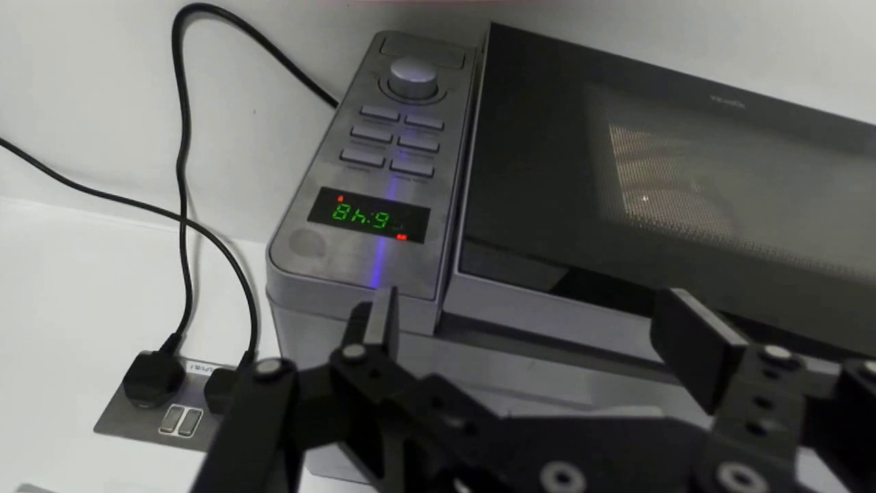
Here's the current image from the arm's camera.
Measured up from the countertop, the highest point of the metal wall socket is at 24 centimeters.
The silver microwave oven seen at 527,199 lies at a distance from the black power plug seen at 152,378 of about 42 centimeters.
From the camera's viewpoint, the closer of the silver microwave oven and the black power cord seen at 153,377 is the silver microwave oven.
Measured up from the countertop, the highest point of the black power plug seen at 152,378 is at 21 centimeters.
